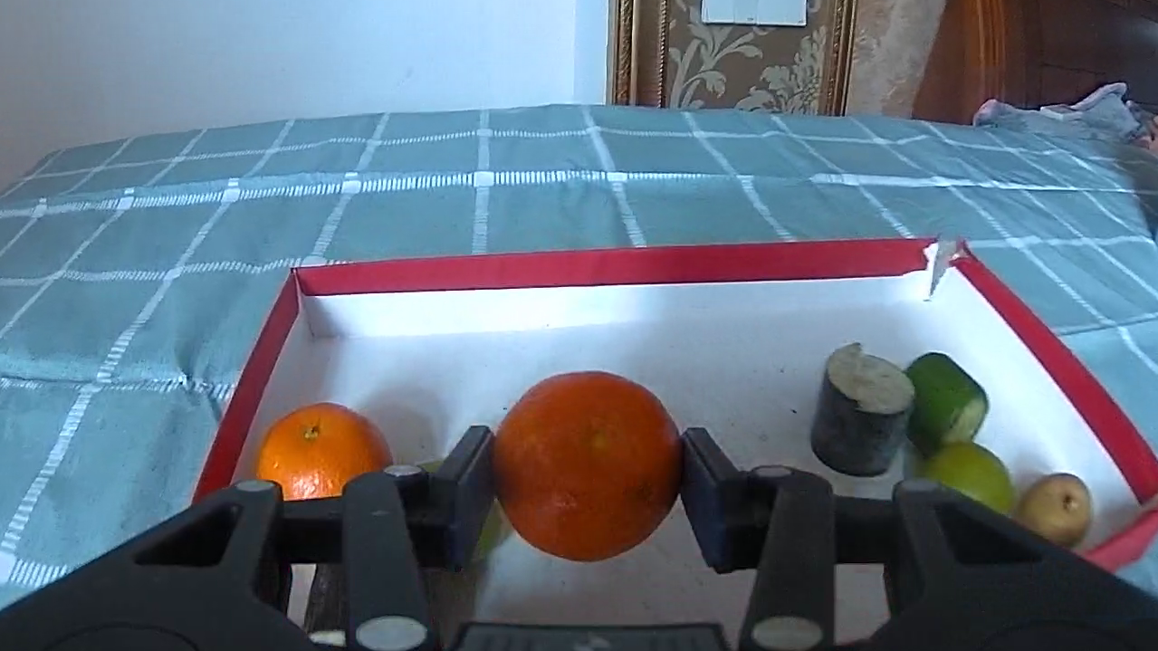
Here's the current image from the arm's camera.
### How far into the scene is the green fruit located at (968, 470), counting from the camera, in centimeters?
About 18.2 cm.

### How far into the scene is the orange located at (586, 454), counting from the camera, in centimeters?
About 12.7 cm.

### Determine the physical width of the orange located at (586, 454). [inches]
I'd say 1.5 in.

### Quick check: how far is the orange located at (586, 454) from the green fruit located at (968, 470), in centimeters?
Close to 13.4 cm.

